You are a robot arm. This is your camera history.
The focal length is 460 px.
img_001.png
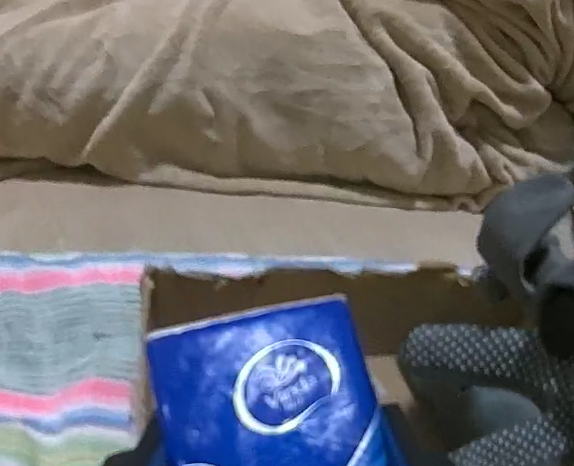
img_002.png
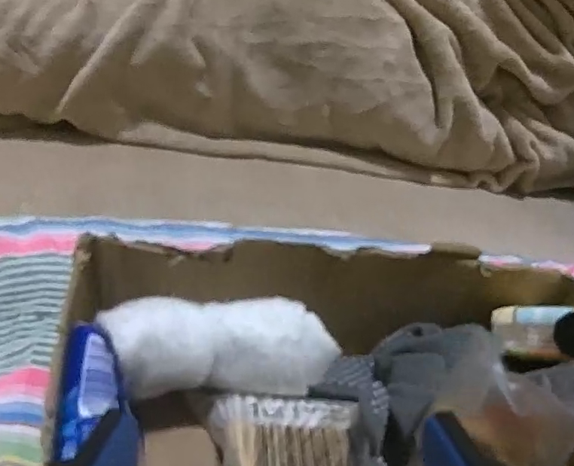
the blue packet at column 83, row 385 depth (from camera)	0.127 m
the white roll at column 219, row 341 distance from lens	0.163 m
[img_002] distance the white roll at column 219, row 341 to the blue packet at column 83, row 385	0.053 m
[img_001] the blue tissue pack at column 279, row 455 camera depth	0.091 m
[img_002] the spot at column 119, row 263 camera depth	0.174 m
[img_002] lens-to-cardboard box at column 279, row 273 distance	0.191 m
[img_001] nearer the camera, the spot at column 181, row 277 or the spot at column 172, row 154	The spot at column 181, row 277
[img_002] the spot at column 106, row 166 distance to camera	0.355 m
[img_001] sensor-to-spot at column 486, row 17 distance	0.461 m
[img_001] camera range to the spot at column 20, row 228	0.354 m
